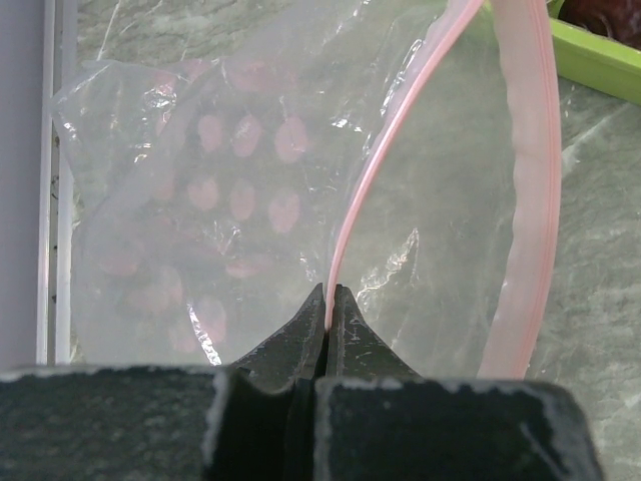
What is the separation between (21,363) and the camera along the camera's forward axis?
391 millimetres

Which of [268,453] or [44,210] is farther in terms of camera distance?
[44,210]

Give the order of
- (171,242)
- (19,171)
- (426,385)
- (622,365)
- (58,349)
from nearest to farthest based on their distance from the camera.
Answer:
1. (426,385)
2. (622,365)
3. (171,242)
4. (58,349)
5. (19,171)

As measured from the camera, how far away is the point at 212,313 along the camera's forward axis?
1.095 feet

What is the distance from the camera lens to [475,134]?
12.12 inches

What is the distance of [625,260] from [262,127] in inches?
10.92

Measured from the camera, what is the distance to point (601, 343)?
277 mm

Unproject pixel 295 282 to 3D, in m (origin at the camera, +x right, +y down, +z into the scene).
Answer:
(-0.017, 0.031, 0.320)

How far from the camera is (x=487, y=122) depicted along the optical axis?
30.7 centimetres

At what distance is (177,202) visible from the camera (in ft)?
1.137

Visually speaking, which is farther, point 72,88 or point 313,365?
point 72,88

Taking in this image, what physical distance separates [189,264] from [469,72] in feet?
0.837

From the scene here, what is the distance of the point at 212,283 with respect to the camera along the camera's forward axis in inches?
13.17

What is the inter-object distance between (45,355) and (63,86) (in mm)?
234

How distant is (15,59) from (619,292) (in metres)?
0.530

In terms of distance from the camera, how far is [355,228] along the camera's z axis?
32.1cm

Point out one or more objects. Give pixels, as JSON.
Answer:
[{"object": "clear zip-top bag", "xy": [231, 200]}]

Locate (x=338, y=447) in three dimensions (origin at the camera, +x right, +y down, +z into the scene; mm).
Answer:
(1, 15, 31)
